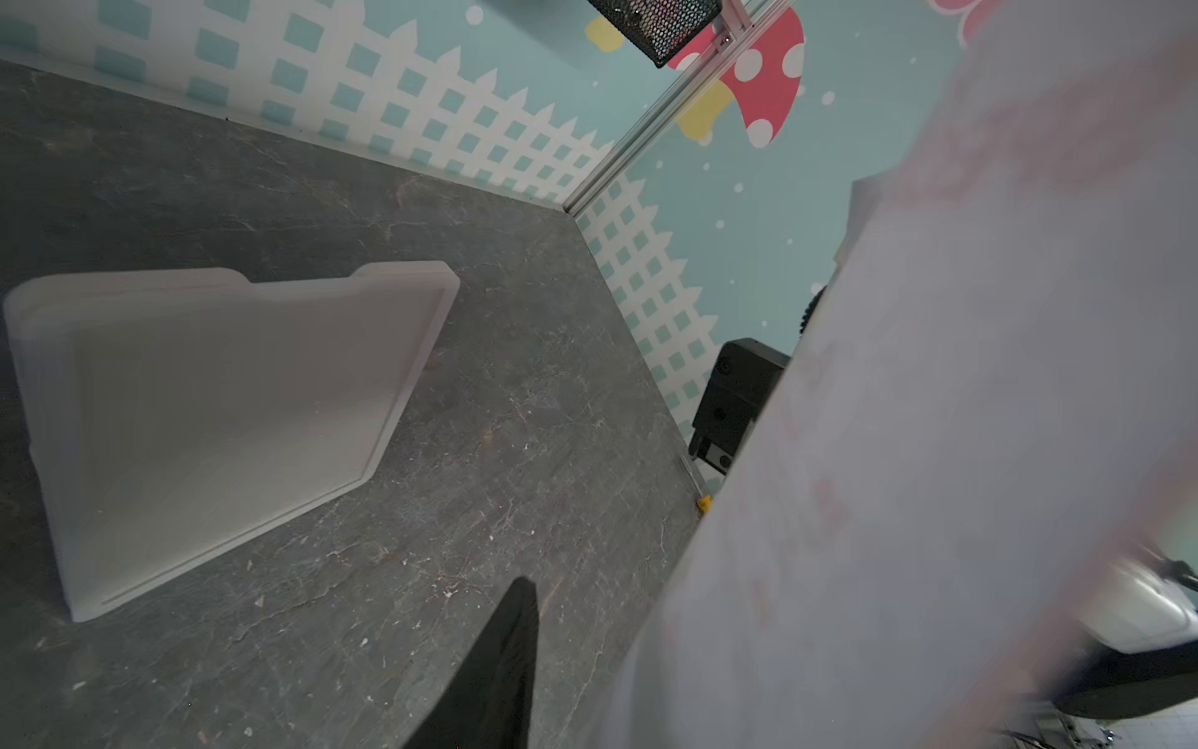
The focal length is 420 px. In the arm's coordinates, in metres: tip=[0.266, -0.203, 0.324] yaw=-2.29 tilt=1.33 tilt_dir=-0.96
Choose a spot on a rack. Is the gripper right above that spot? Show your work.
Rack: at (213, 427)
Spot straight below the gripper: (239, 721)
Gap right in the picture ≈ -0.091 m
Gap up in the picture ≈ 0.095 m
Picture right, in the arm's axes = (cos(yaw), sin(yaw)) = (cos(-2.29), sin(-2.29)) = (-0.659, -0.752)
Picture up, in the arm's axes = (-sin(yaw), cos(yaw)) = (0.752, -0.659)
Move = gap right × picture right + gap up × picture up = -0.091 × (-0.659, -0.752) + 0.095 × (0.752, -0.659) = (0.131, 0.006) m
Target = tip + move = (0.266, -0.203) + (0.131, 0.006) = (0.397, -0.197) m
Length of the move = √(0.131² + 0.006²) = 0.131 m
Lined up (within 0.02 m)? 0.131 ≥ 0.02, so no
